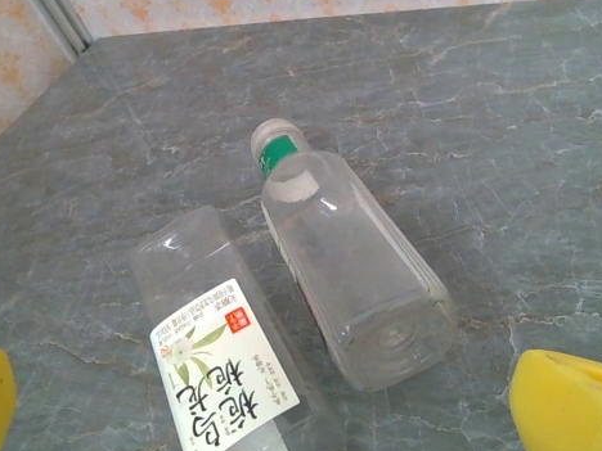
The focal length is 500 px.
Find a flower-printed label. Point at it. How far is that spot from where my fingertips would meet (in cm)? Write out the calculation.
Where the fingertips would meet: pixel (263, 373), depth ≈ 9.3 cm
Flower-printed label: pixel (225, 380), depth ≈ 23.7 cm
Ahead = object depth − fingertip depth = 23.7 − 9.3 = 14.4 cm
Right of the fingertips ≈ -1.7 cm
Down from the fingertips ≈ 5.8 cm
Straight-line distance = √(ahead² + right² + down²) = √(14.4² + (-1.7)² + 5.8²) = 15.6 cm
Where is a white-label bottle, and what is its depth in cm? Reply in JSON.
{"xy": [380, 305], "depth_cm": 21.7}
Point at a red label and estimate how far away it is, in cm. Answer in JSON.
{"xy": [237, 318], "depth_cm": 25.8}
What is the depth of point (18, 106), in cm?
73.4
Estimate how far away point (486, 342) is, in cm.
25.7
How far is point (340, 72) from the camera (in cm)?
46.8
